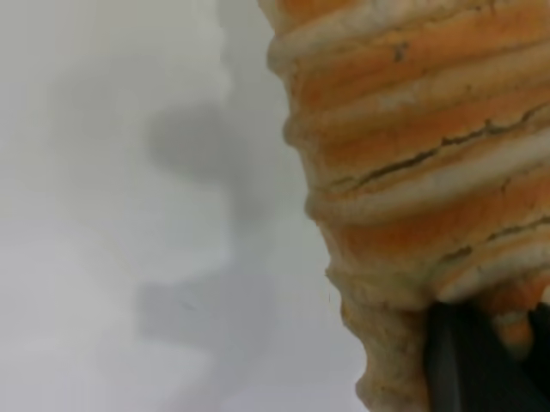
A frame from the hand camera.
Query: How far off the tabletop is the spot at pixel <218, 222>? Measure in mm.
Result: 0 mm
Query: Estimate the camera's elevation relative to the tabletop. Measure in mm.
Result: 234 mm
